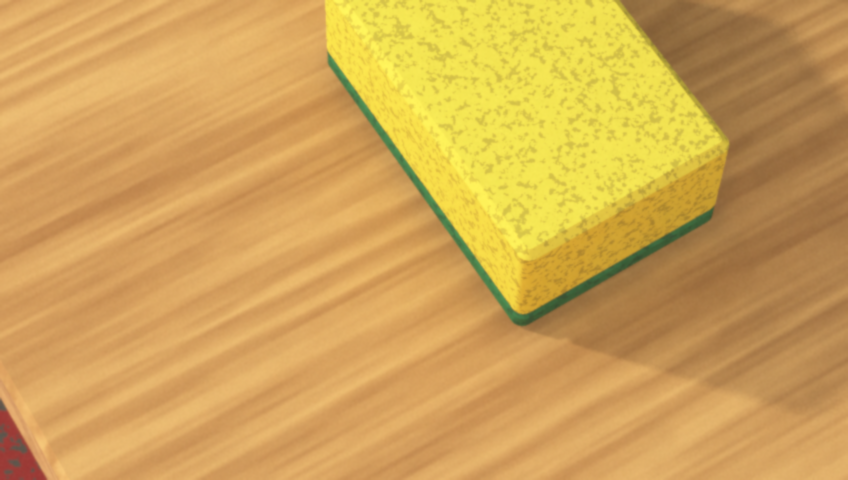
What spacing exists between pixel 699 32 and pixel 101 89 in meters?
0.15

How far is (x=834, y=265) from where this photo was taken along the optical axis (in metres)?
0.64

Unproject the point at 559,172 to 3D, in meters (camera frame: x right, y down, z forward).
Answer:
(0.032, -0.016, 0.611)

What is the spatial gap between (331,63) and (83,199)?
0.07 m

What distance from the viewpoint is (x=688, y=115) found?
61.9 cm

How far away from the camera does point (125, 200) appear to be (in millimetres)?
650

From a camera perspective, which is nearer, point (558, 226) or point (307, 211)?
point (558, 226)

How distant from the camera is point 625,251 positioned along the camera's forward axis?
2.074 ft

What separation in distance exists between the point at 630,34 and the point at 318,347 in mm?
107

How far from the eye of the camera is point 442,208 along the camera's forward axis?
0.64m

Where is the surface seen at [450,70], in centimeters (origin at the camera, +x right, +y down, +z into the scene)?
(0.6, -4.1, 62.4)

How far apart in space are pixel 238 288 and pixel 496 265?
0.07 meters

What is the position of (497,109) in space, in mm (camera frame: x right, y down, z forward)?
(18, -31, 619)

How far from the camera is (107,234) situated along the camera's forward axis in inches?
25.41

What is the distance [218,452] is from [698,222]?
0.432 ft

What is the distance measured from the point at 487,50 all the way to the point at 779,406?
0.11 meters

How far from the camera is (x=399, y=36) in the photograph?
62.8cm

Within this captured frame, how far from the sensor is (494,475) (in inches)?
24.30

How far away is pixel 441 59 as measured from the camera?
625 millimetres
